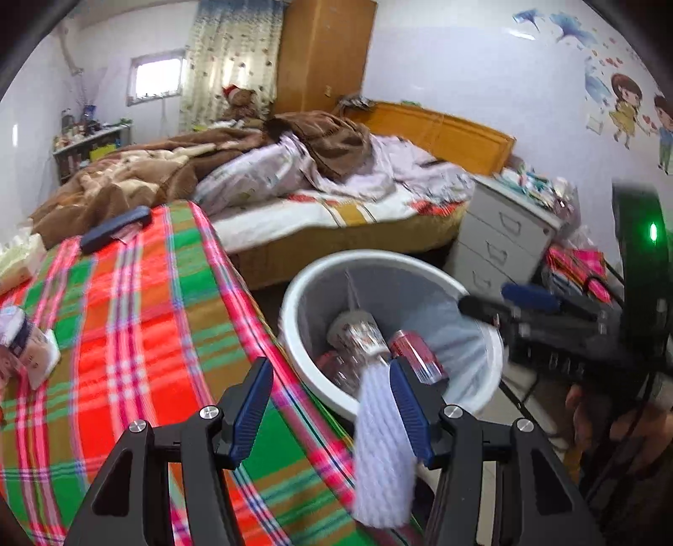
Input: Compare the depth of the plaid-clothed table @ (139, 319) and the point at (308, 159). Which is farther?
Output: the point at (308, 159)
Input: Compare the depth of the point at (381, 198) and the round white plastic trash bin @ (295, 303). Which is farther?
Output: the point at (381, 198)
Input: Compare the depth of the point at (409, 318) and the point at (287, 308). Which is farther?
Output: the point at (409, 318)
